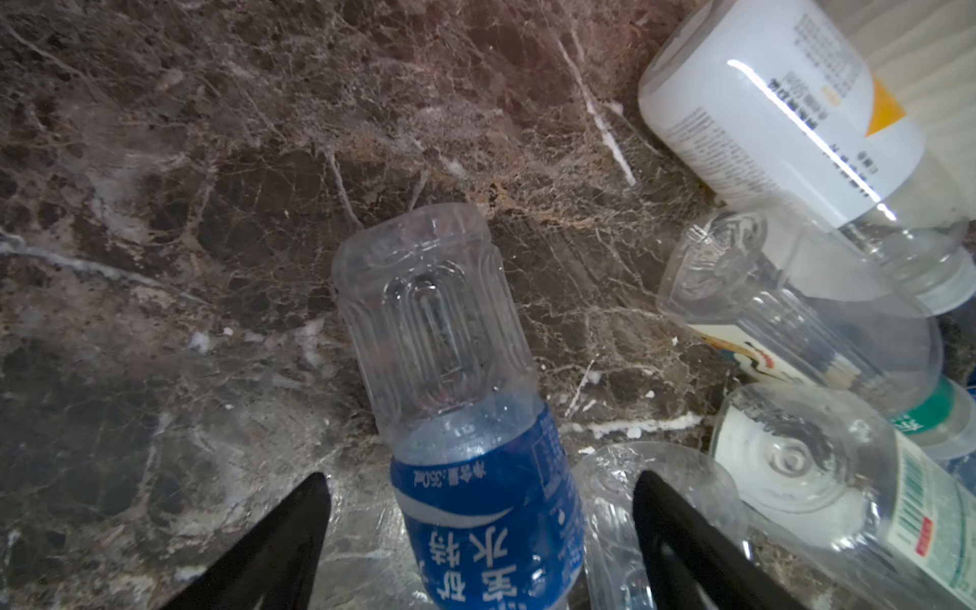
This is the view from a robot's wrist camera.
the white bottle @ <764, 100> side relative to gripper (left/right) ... right
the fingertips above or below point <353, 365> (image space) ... below
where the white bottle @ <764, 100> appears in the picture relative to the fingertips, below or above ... above
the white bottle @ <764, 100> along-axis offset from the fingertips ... 9.3 centimeters
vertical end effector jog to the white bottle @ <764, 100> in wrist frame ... 9.1 centimeters up
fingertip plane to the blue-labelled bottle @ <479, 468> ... 0.8 centimeters
